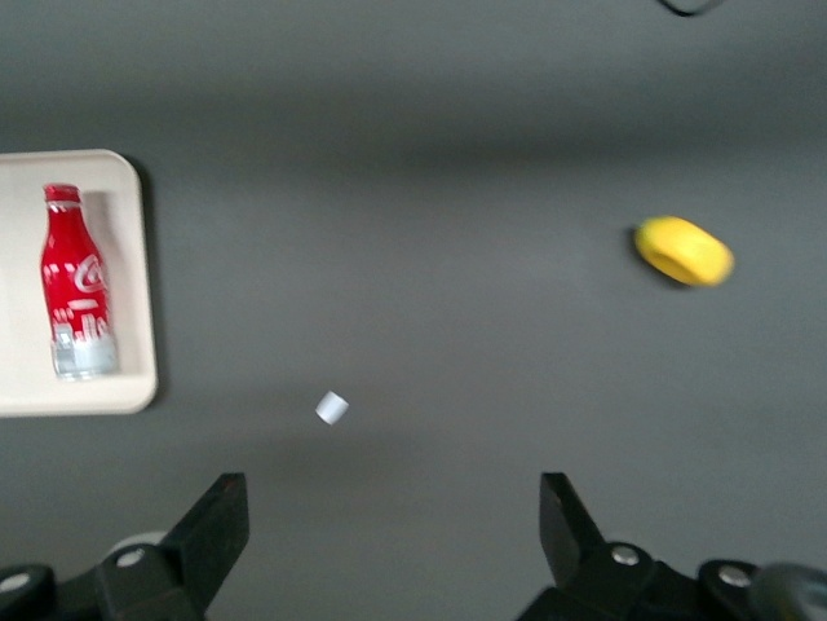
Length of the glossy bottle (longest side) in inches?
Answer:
7.6
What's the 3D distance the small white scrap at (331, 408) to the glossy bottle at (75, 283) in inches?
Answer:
11.0
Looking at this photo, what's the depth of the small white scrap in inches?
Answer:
20.4
